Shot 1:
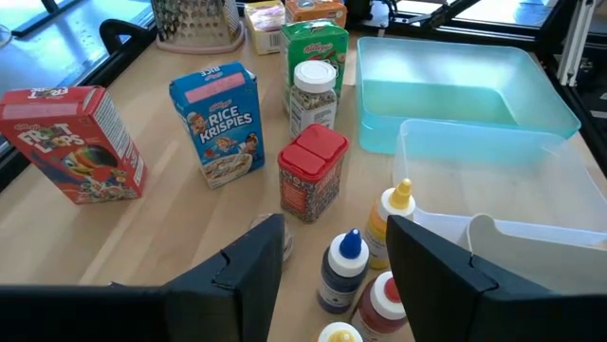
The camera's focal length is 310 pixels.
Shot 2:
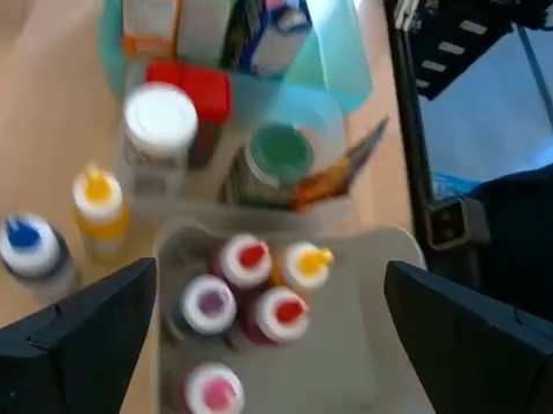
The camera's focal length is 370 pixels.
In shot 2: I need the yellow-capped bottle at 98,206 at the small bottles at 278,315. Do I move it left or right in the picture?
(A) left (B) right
B
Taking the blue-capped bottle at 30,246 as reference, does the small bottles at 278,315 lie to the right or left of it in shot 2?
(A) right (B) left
A
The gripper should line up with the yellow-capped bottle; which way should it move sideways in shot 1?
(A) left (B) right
B
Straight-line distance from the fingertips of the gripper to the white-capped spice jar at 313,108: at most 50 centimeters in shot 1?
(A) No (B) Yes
B
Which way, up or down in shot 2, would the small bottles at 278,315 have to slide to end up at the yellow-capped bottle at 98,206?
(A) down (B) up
B
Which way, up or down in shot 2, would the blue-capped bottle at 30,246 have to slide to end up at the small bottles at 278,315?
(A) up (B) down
B
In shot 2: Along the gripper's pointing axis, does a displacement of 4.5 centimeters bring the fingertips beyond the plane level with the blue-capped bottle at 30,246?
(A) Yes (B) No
B
